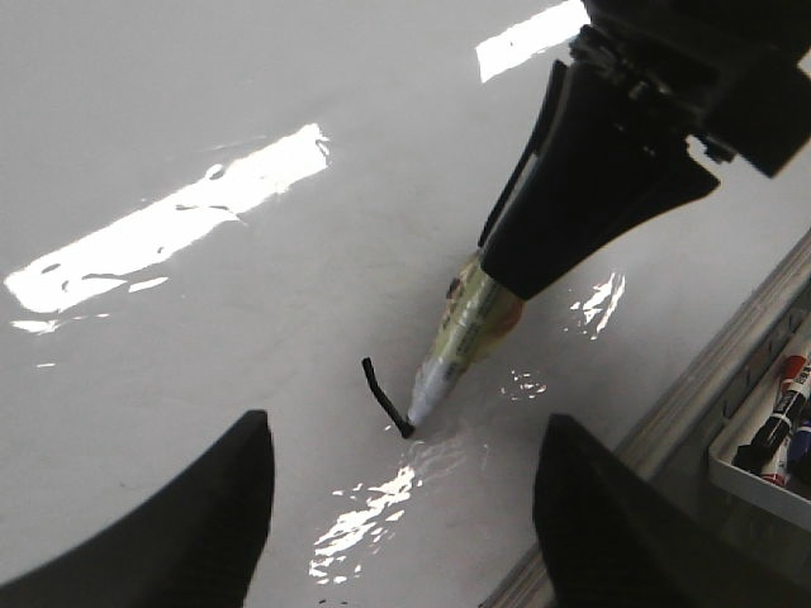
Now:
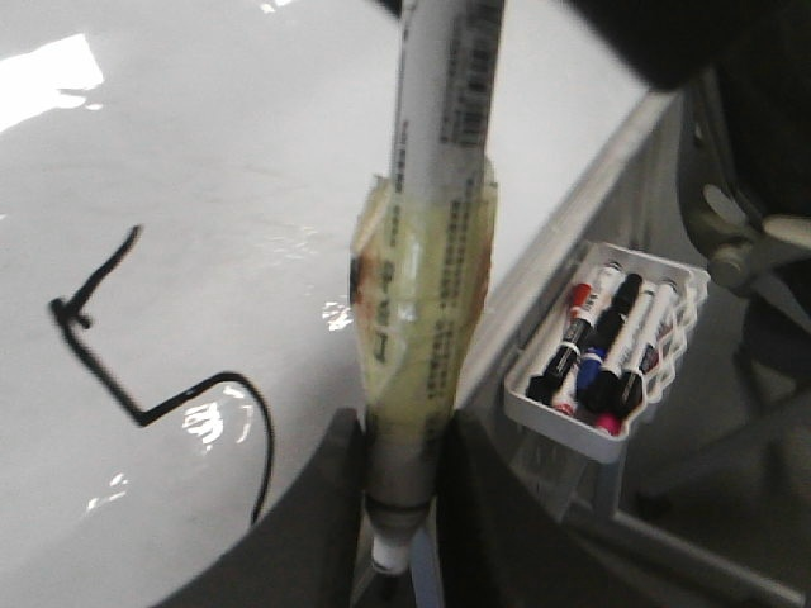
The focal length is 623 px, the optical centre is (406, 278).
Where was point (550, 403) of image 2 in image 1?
[759, 472]
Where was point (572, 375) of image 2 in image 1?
[783, 446]
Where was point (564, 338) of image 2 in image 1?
[775, 410]
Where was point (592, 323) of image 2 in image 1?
[805, 396]
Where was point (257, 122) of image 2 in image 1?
hidden
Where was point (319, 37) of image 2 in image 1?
hidden
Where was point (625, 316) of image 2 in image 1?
out of view
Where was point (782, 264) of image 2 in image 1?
out of view
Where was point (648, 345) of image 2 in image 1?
out of view
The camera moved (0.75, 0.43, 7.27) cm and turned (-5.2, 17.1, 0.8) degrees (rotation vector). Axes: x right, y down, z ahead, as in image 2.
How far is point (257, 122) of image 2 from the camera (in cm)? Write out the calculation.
Same point in image 1: hidden, so can't triangulate
Depth ≈ 23.6 cm
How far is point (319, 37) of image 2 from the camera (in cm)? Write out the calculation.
Same point in image 1: hidden, so can't triangulate
Depth ≈ 26.9 cm
